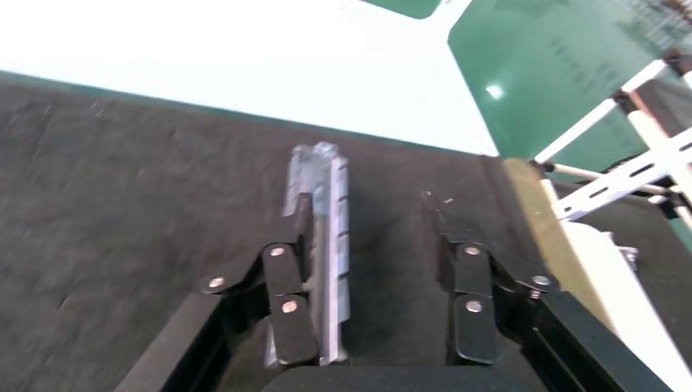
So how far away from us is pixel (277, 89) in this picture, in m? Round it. 0.40
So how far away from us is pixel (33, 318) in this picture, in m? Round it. 0.15
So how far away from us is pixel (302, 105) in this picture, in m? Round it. 0.42
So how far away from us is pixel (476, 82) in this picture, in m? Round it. 1.82
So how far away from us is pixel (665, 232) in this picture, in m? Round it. 1.27
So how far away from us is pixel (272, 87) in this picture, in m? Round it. 0.40
